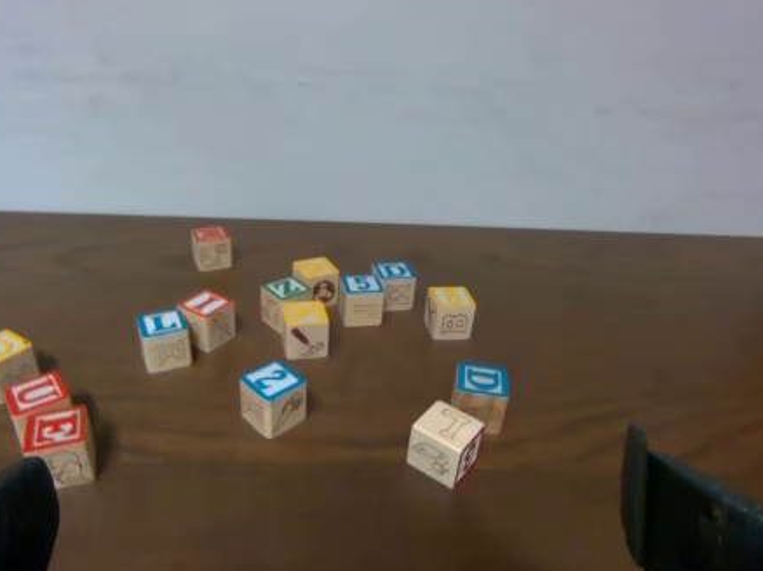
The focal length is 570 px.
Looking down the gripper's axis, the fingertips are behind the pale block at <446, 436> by 17.8 cm.
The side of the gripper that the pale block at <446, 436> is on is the right.
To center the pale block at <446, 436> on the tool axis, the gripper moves 6.0 cm right and 12.1 cm down.
